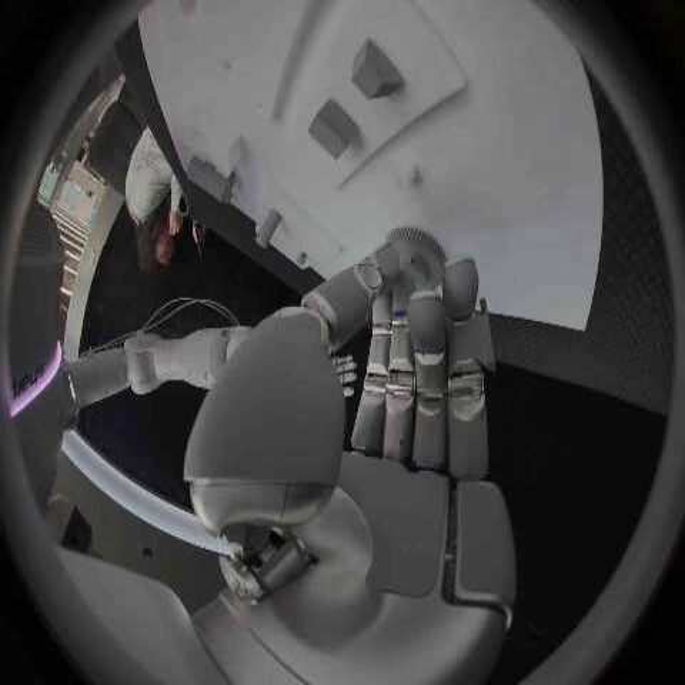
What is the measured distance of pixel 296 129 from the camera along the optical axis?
0.10 m

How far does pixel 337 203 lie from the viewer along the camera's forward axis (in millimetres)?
161

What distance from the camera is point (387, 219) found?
14.9 cm

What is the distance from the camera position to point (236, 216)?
1.019 feet

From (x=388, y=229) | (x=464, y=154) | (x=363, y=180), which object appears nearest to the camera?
(x=464, y=154)

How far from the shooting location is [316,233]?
0.21m

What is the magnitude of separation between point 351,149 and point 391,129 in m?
0.03

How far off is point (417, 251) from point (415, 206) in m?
0.03

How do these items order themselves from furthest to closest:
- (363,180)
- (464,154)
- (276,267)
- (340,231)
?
(276,267) > (340,231) > (363,180) > (464,154)

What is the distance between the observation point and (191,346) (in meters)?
0.37

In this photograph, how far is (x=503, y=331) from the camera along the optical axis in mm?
184

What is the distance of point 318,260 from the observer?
27.6cm

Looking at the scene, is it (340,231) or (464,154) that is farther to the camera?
(340,231)

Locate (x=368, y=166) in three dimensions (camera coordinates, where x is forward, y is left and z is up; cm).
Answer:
(11.0, -1.6, 9.7)

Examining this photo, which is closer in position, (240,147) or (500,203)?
(500,203)

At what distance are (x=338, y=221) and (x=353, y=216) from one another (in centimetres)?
2.4

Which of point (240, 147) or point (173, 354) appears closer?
point (240, 147)

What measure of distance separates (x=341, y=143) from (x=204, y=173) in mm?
202

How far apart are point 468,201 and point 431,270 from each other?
2.60 inches

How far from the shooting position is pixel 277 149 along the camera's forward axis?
0.13 meters

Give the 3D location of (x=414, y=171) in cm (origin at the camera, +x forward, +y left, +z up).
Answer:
(9.3, -4.1, 8.1)

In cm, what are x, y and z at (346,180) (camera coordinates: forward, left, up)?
(12.7, 0.0, 9.9)

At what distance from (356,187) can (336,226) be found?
6.5 centimetres
